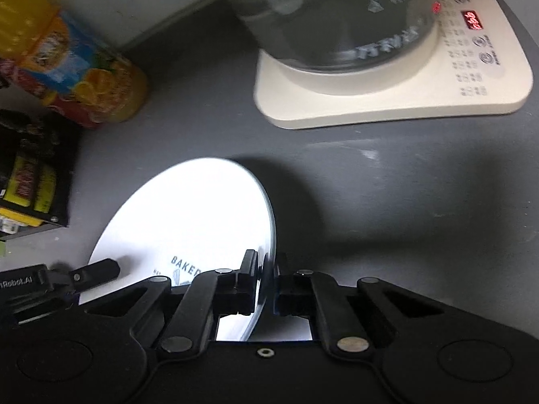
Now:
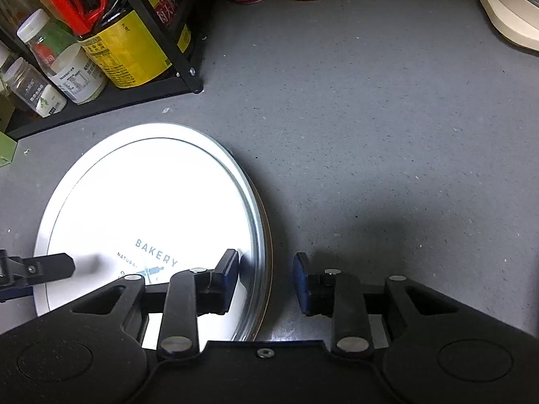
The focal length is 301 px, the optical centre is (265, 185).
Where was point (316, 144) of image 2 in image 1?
hidden
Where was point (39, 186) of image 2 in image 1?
hidden
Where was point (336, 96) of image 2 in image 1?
hidden
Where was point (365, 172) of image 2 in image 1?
hidden
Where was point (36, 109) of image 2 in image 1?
[3, 230]
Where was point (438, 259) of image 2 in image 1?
hidden
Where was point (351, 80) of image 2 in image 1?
hidden
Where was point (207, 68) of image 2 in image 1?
[70, 205]
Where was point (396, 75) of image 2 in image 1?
hidden
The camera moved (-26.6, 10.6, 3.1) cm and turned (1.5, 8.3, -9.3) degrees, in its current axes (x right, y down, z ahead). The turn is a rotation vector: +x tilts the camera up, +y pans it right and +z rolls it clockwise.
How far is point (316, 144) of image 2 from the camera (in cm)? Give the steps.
Same point in image 1: hidden, so can't triangulate
Depth ≈ 22.0 cm
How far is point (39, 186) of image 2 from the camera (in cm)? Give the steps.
Same point in image 1: hidden, so can't triangulate
Depth ≈ 29.0 cm
